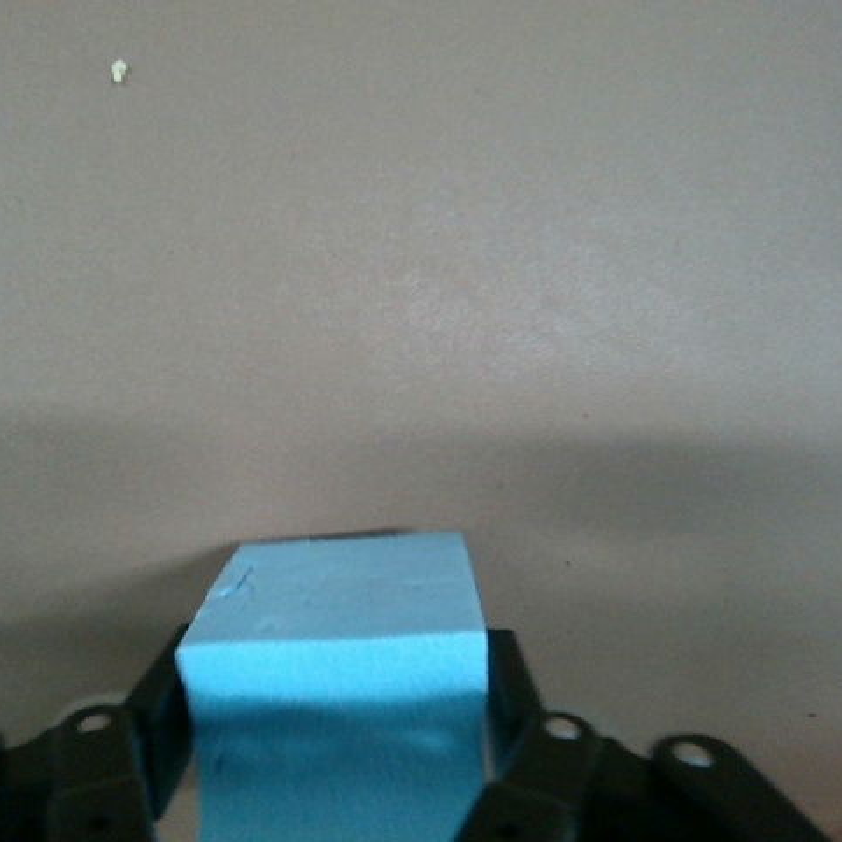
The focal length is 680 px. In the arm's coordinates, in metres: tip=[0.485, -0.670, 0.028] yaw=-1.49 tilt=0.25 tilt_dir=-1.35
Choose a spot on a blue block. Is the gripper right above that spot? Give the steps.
Blue block: pixel (332, 653)
Where the gripper would land: (346, 685)
Offset right in the image ~ -0.009 m
Offset up in the image ~ 0.023 m
Image right, in the arm's axes = (cos(yaw), sin(yaw)) = (cos(-1.49), sin(-1.49)) = (0.081, -0.997)
Image up, in the arm's axes = (-sin(yaw), cos(yaw)) = (0.997, 0.081)
Move = offset right * image right + offset up * image up = -0.009 * (0.081, -0.997) + 0.023 * (0.997, 0.081) = (0.022, 0.011) m
New position = tip + move = (0.485, -0.670) + (0.022, 0.011) = (0.507, -0.659) m
Distance to move = sqrt(0.022**2 + 0.011**2) = 0.025 m
Lined up (within 0.02 m)? 0.025 >= 0.02, so no
